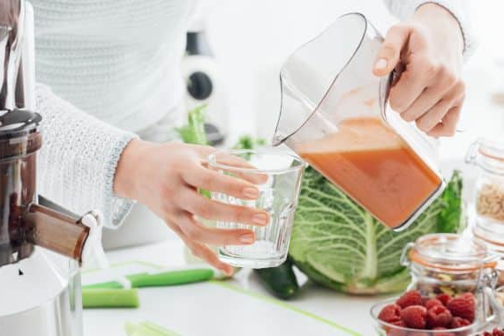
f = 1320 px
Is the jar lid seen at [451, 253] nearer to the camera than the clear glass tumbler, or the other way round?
The clear glass tumbler is closer to the camera.
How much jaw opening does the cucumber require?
0.05 m wide.
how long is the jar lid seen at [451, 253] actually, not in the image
Roughly 0.08 m at its longest.
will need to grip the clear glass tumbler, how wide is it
0.07 m, roughly.
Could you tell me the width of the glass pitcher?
0.10 m wide.
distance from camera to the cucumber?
The camera is 1.33 m from the cucumber.
